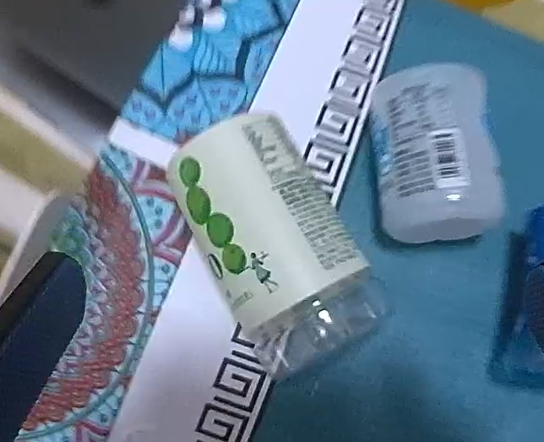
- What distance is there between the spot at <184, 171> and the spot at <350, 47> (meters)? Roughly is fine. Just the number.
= 0.14
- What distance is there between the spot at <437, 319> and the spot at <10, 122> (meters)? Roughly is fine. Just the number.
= 0.47
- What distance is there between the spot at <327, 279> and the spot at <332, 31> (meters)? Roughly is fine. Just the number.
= 0.17
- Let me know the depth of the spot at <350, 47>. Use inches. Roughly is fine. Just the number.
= 12
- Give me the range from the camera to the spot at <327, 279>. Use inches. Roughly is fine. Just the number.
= 8
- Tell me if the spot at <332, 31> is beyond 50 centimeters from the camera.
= no
